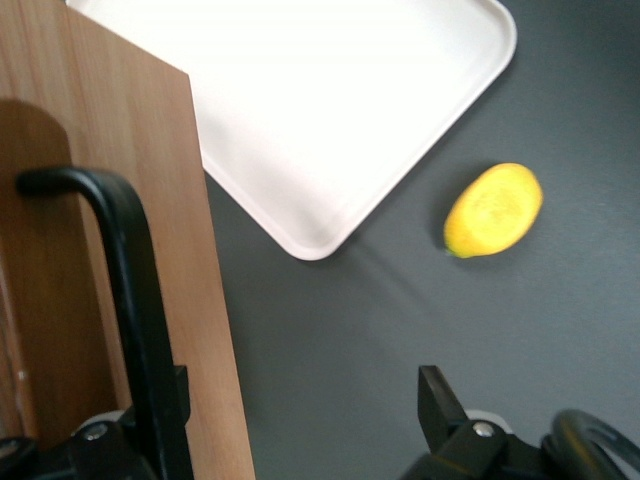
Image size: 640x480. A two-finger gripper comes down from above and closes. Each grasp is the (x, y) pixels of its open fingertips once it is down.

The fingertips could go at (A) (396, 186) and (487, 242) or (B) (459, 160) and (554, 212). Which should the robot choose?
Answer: B

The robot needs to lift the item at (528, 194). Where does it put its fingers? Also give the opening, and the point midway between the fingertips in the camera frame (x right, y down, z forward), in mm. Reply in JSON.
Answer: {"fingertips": [[449, 186], [527, 238]], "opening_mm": 75, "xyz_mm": [135, -23, 317]}

